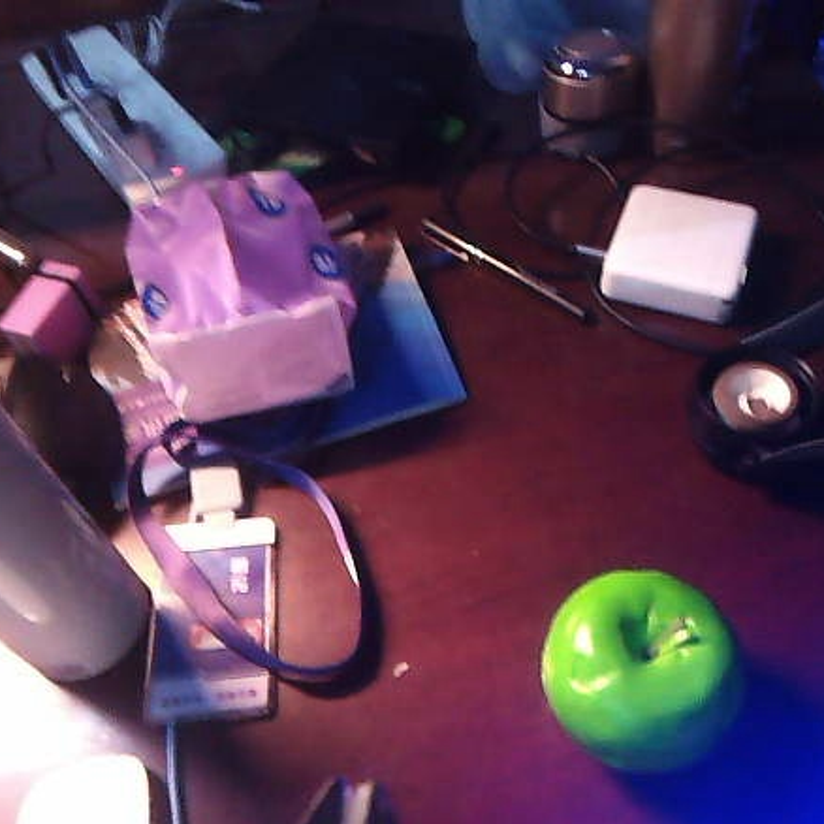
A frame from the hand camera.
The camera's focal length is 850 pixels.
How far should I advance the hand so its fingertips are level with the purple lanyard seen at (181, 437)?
35.8 cm from the fingertips.
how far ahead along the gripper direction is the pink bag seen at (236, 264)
Around 37.0 cm forward.
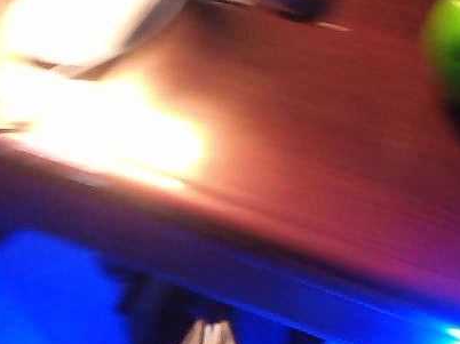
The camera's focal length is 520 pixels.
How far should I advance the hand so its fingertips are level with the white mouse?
23.6 cm from the fingertips.
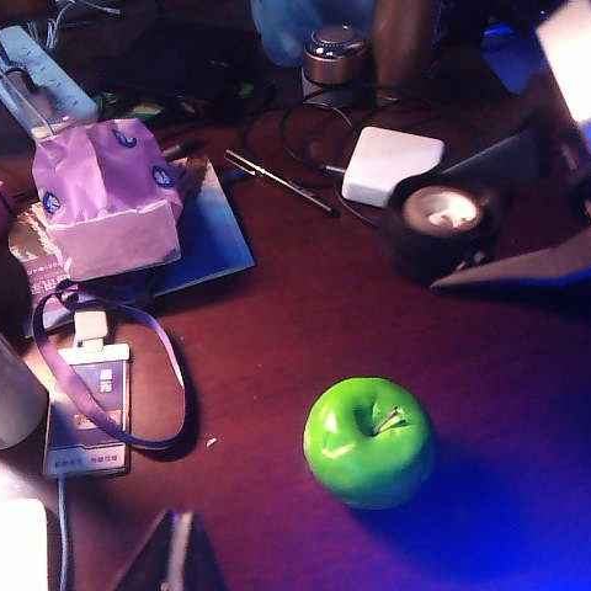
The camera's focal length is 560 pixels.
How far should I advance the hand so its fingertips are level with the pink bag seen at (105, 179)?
37.0 cm from the fingertips.
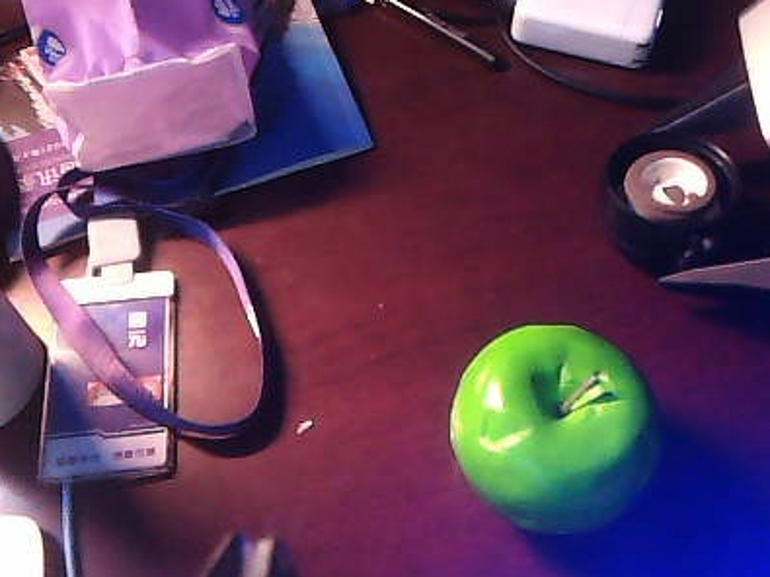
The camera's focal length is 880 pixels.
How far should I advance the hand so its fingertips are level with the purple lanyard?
28.0 cm from the fingertips.
